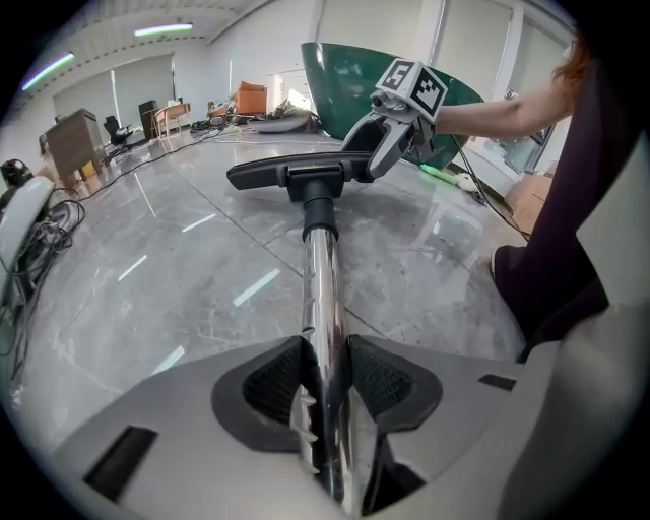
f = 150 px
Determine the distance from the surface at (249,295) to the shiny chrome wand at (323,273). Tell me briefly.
Roughly 75 millimetres in a straight line.

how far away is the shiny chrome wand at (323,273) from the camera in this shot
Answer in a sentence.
I'd say 119 millimetres.

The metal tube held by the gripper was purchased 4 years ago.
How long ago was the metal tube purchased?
4 years ago

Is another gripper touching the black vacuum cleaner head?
Yes, it is.

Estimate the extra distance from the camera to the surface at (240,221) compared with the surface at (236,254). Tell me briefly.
36 millimetres.

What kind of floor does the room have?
A glossy grey tiled floor

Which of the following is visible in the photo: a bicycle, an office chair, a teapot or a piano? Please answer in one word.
Chair

